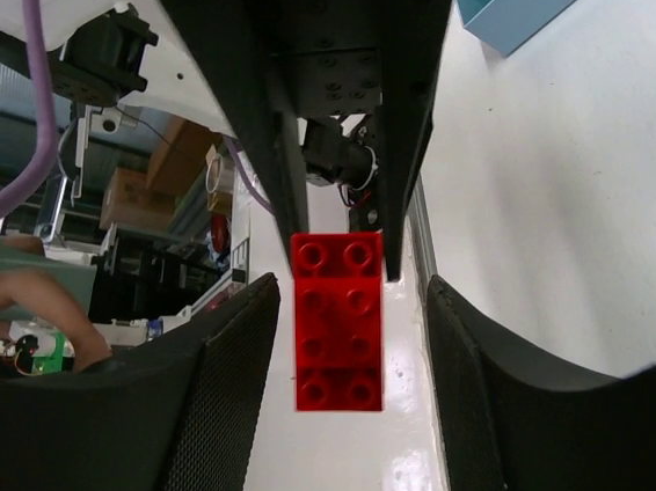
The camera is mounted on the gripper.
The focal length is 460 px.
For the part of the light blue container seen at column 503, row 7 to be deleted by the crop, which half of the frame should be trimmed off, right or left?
Right
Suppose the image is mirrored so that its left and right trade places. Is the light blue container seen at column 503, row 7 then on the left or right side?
Left
